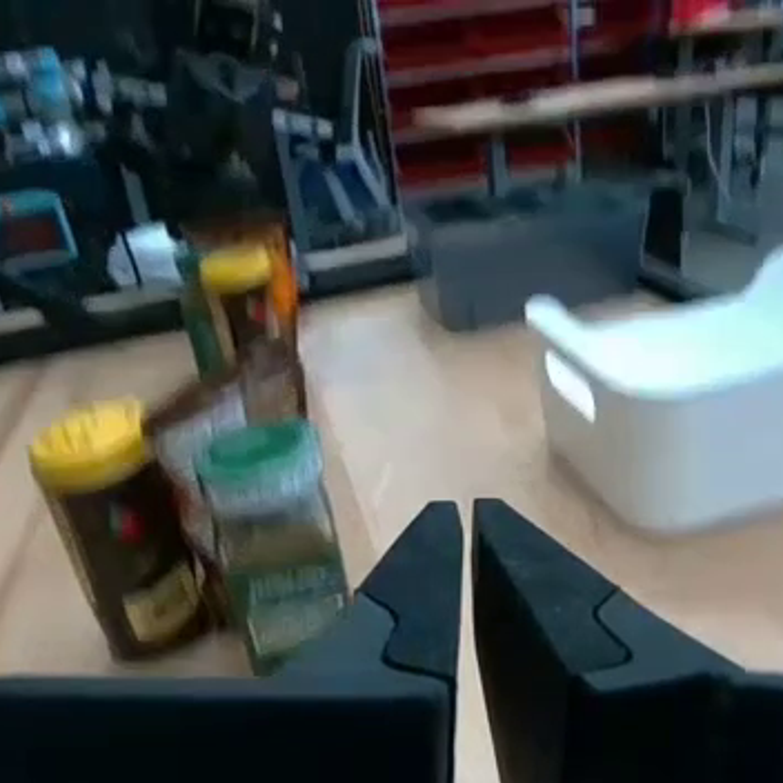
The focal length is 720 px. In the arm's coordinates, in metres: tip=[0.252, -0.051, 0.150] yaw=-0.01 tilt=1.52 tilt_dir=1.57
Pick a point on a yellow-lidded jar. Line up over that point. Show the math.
Yellow-lidded jar: pixel (110, 492)
Where the gripper would land: below the picture
Error right in the picture ~ -0.130 m
Error up in the picture ~ 0.142 m
Picture right, in the arm's axes = (cos(yaw), sin(yaw)) = (cos(-0.01), sin(-0.01)) = (1.000, -0.010)
Picture up, in the arm's axes = (-sin(yaw), cos(yaw)) = (0.010, 1.000)
Move = error right * picture right + error up * picture up = -0.130 * (1.000, -0.010) + 0.142 * (0.010, 1.000) = (-0.129, 0.143) m
Target = tip + move = (0.252, -0.051) + (-0.129, 0.143) = (0.123, 0.092) m
Length of the move = sqrt((-0.129)**2 + 0.143**2) = 0.193 m
Lined up already (within 0.02 m)? 0.193 >= 0.02, so no
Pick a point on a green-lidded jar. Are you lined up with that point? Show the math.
Green-lidded jar: pixel (259, 468)
Where the gripper would land: below the picture
Error right in the picture ~ -0.063 m
Error up in the picture ~ 0.115 m
Picture right, in the arm's axes = (cos(yaw), sin(yaw)) = (cos(-0.01), sin(-0.01)) = (1.000, -0.010)
Picture up, in the arm's axes = (-sin(yaw), cos(yaw)) = (0.010, 1.000)
Move = error right * picture right + error up * picture up = -0.063 * (1.000, -0.010) + 0.115 * (0.010, 1.000) = (-0.062, 0.116) m
Target = tip + move = (0.252, -0.051) + (-0.062, 0.116) = (0.190, 0.065) m
Length of the move = sqrt((-0.062)**2 + 0.116**2) = 0.132 m
Lined up (within 0.02 m)? 0.132 >= 0.02, so no
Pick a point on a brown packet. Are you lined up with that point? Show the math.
Brown packet: pixel (248, 397)
Where the gripper would land: below the picture
Error right in the picture ~ -0.079 m
Error up in the picture ~ 0.176 m
Picture right, in the arm's axes = (cos(yaw), sin(yaw)) = (cos(-0.01), sin(-0.01)) = (1.000, -0.010)
Picture up, in the arm's axes = (-sin(yaw), cos(yaw)) = (0.010, 1.000)
Move = error right * picture right + error up * picture up = -0.079 * (1.000, -0.010) + 0.176 * (0.010, 1.000) = (-0.077, 0.177) m
Target = tip + move = (0.252, -0.051) + (-0.077, 0.177) = (0.175, 0.126) m
Length of the move = sqrt((-0.077)**2 + 0.177**2) = 0.193 m
Lined up (within 0.02 m)? 0.193 >= 0.02, so no
